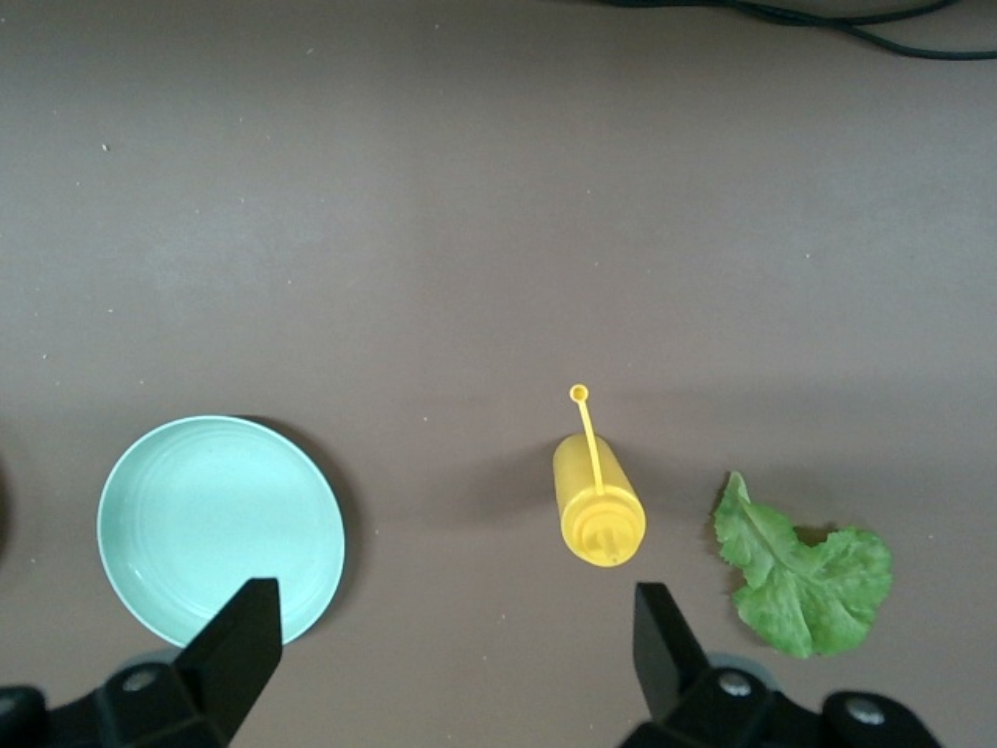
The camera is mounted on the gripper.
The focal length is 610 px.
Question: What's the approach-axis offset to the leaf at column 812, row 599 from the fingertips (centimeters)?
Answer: 29.1 centimeters

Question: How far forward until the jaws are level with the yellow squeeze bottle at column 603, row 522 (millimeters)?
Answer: 160 millimeters

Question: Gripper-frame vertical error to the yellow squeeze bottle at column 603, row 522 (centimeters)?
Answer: 3.9 centimeters down

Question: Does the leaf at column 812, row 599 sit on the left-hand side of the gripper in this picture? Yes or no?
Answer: No

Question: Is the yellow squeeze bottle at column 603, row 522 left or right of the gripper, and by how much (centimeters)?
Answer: 6.7 centimeters to the right

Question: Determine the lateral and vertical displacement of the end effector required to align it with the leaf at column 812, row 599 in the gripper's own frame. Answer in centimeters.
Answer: 25.9 centimeters to the right and 15.1 centimeters down

